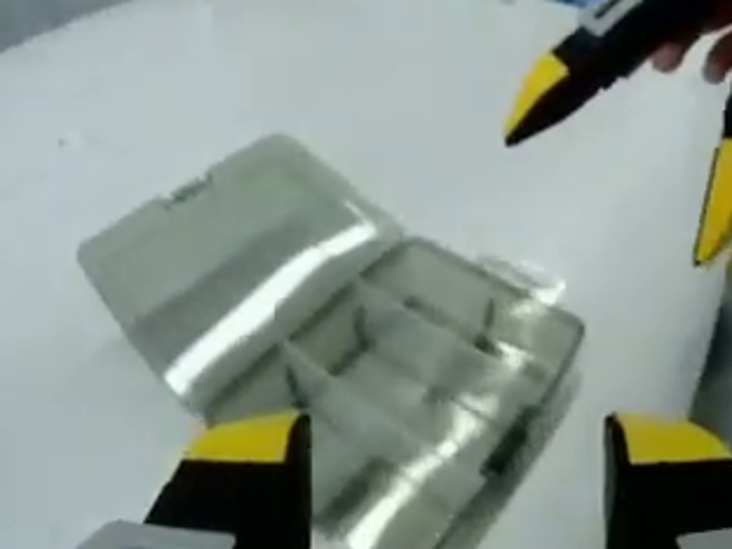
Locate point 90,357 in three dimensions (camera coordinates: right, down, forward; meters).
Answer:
(-0.182, 0.059, 0.288)

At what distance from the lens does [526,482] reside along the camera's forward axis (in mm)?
232

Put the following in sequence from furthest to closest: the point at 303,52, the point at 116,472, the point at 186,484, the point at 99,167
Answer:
the point at 303,52 > the point at 99,167 > the point at 116,472 > the point at 186,484

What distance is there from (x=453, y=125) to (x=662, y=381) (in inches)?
12.68

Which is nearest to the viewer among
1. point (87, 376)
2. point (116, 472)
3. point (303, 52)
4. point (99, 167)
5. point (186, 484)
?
point (186, 484)

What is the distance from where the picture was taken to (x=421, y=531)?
0.714 feet

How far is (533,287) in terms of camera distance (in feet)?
1.073

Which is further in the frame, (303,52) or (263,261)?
(303,52)

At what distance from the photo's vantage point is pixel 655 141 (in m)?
0.462

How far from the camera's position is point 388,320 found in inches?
10.38

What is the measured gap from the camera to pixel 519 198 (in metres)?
0.396

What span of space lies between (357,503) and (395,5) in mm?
816

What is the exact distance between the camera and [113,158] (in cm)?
44.9

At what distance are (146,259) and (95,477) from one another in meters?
0.130

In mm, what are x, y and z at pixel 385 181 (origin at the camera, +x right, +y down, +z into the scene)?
(16, -77, 412)

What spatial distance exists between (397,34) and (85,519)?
70.1 centimetres

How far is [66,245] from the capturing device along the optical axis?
1.182ft

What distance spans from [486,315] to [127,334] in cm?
20.0

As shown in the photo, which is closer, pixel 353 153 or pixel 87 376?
pixel 87 376

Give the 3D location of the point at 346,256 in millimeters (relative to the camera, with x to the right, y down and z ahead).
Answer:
(-12, -10, 296)

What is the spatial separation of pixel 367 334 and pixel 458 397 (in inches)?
2.50

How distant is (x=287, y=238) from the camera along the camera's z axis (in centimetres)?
29.7
